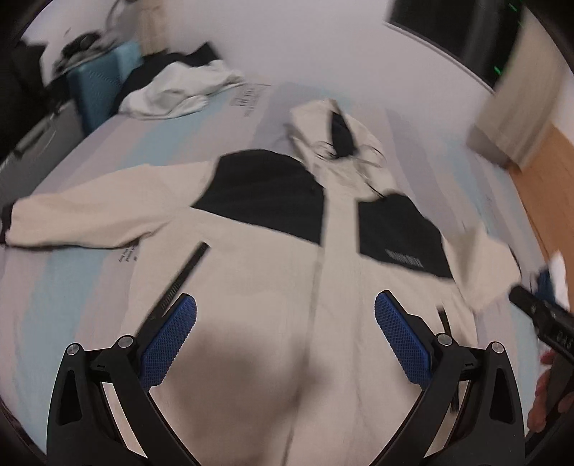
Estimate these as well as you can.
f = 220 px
Is the point at (155, 346) or the point at (380, 106) the nearer one?
point at (155, 346)
Tell me if the point at (127, 267) is nearer to the camera than 100 mm. Reply YES or NO.
NO
What depth would a depth sensor at the camera report for the point at (302, 69), in millimeters? A rough figure will do. Digits only.
729
Range to the point at (127, 285), in millimeters? A rough figure will do. Digits only.
236
The point at (224, 67) closer than 400 mm to the lens? Reply YES or NO.
NO
